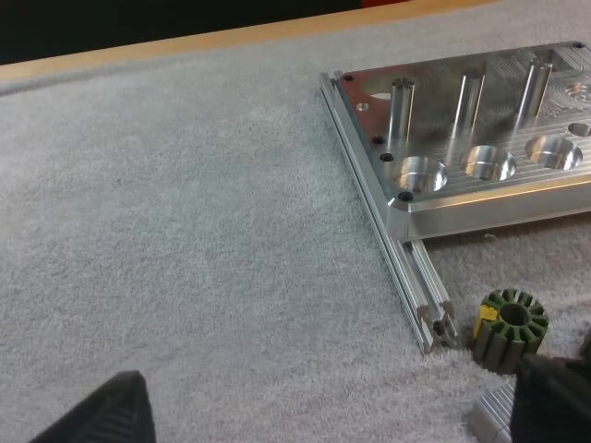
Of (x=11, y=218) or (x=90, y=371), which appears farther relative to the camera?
(x=11, y=218)

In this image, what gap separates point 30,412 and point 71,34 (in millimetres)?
600

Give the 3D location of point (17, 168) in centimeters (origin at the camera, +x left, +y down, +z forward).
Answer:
(26.0, -5.7, 50.8)

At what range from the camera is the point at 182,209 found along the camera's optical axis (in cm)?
46.4

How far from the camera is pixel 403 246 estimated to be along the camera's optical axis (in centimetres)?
39.8

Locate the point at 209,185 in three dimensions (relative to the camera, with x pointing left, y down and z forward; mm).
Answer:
(84, -39, 485)

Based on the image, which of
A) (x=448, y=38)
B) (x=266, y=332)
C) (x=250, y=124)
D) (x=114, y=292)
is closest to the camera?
(x=266, y=332)

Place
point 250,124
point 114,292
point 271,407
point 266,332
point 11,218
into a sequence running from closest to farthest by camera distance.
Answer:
point 271,407
point 266,332
point 114,292
point 11,218
point 250,124

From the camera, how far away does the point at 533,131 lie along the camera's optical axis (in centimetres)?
43.3

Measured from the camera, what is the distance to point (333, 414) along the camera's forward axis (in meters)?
0.335

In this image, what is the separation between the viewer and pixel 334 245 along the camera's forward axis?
0.430 meters

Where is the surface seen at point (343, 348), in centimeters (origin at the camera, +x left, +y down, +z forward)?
(-2.3, 7.6, 36.6)

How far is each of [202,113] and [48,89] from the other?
179 millimetres

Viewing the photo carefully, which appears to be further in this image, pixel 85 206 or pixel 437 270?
pixel 85 206

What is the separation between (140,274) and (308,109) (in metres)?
0.245

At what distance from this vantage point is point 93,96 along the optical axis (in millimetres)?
589

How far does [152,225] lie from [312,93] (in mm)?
228

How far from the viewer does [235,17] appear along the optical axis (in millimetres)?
837

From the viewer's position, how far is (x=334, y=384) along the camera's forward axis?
34.8 centimetres

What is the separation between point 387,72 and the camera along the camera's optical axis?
0.502 m

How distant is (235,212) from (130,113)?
7.38 inches

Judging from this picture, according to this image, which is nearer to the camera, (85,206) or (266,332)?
(266,332)

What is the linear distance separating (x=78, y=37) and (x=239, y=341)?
0.598 m
